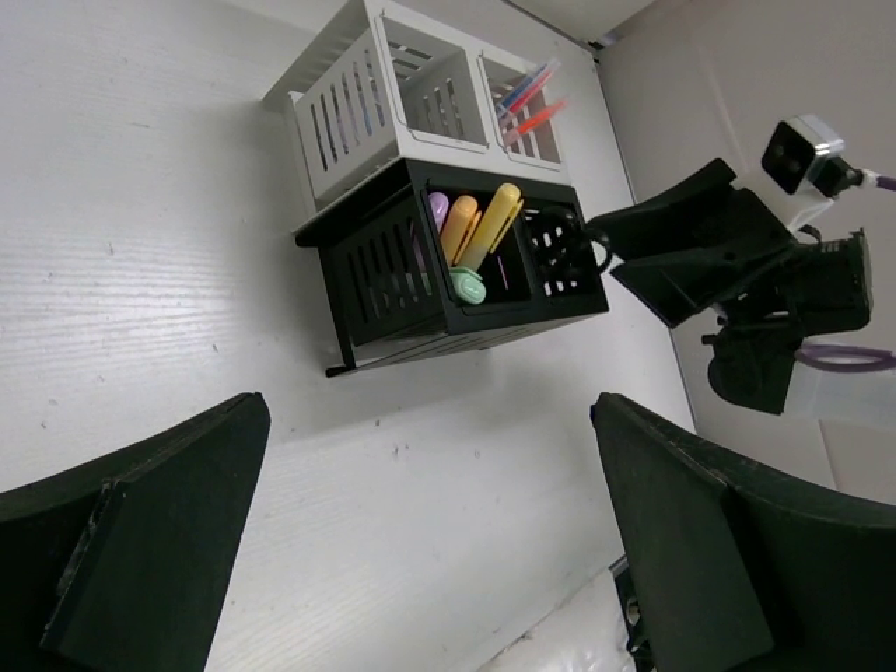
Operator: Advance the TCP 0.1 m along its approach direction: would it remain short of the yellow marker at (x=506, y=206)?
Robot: Yes
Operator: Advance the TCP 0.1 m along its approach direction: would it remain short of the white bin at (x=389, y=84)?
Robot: Yes
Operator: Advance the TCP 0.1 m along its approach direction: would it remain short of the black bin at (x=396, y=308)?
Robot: Yes
